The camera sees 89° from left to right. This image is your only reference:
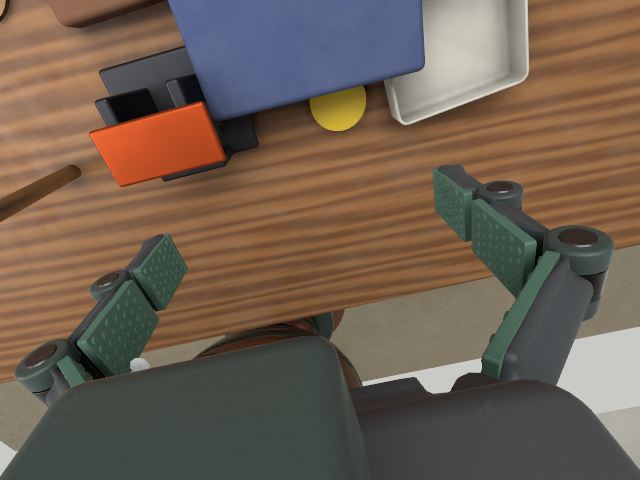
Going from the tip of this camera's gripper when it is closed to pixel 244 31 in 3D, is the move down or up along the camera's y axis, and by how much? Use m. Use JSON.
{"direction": "up", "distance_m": 0.154}

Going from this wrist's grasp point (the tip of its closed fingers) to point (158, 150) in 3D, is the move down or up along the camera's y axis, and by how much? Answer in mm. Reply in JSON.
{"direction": "up", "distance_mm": 65}

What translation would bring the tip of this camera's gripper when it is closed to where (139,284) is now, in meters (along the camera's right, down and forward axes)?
(-0.072, 0.030, -0.025)

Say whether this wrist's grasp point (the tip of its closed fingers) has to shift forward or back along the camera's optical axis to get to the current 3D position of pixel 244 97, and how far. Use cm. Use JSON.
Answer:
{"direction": "forward", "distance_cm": 10.7}

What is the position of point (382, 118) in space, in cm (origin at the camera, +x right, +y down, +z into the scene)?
(6.9, -13.5, 36.2)

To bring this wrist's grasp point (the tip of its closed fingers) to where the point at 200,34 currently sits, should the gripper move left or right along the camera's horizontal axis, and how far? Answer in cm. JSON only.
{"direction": "left", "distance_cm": 8.4}

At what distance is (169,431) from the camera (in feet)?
0.091

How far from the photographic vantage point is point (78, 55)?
31.7cm

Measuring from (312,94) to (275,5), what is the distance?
0.068m

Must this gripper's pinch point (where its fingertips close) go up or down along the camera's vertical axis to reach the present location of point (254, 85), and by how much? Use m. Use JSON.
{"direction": "up", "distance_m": 0.121}

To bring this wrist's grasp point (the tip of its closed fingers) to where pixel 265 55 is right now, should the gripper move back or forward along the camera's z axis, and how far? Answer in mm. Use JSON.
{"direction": "forward", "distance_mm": 91}

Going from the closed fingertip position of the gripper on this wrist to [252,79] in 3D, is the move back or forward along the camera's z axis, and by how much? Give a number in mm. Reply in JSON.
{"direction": "forward", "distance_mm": 100}

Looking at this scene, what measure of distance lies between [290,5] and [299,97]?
0.212 feet

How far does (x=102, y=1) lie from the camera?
0.273m

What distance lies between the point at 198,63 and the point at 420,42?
0.592ft

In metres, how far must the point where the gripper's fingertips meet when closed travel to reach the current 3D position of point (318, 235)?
0.261

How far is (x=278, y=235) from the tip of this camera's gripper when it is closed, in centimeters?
26.2

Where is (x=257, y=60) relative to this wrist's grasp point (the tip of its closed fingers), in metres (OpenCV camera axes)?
(-0.042, -0.137, 0.093)

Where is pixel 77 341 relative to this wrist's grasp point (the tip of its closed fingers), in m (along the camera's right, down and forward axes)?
(-0.072, 0.043, -0.063)

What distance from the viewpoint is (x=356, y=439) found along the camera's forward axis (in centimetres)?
3.2
